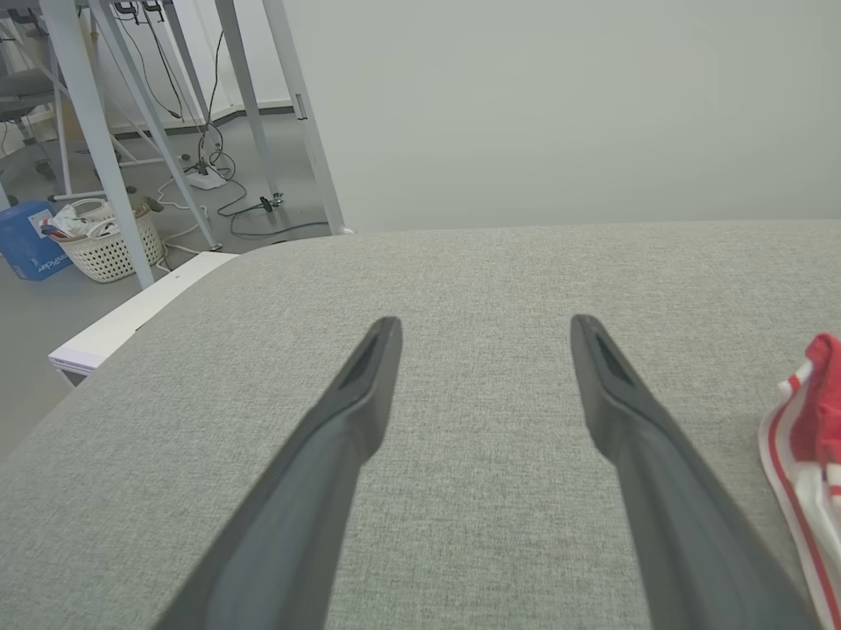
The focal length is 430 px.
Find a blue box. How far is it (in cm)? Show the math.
Pixel: (26, 240)
Edges: (13, 205), (44, 278)
Size in the image = √((44 − 13)² + (278 − 205)²) = 79 px
True size ≈ 22.5 cm
Distance from the camera = focal length × true size ÷ size in the image = 430 × 22.5 ÷ 79 = 122.5 cm
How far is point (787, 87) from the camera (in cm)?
50.4
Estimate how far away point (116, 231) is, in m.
1.130
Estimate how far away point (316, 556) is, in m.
0.061
